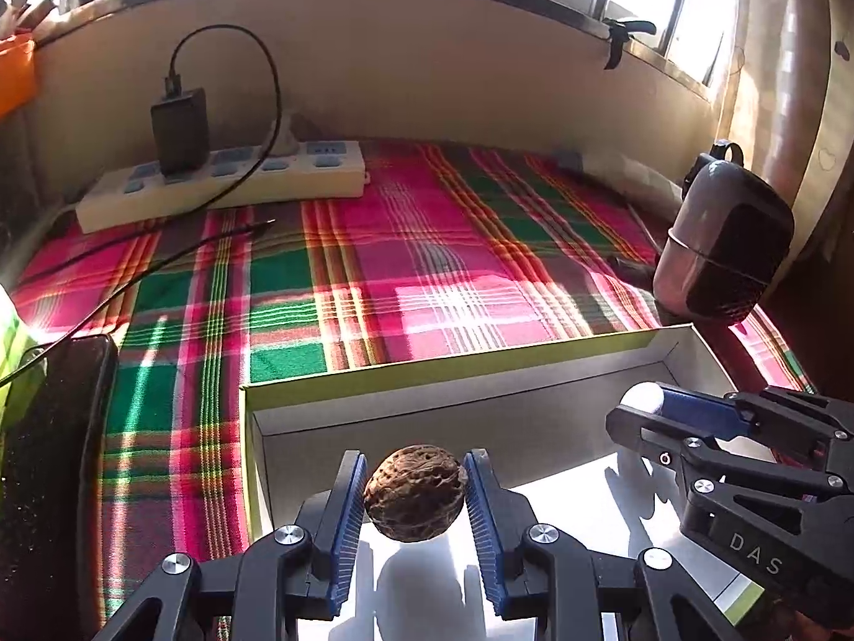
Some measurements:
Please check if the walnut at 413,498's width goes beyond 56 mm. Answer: No
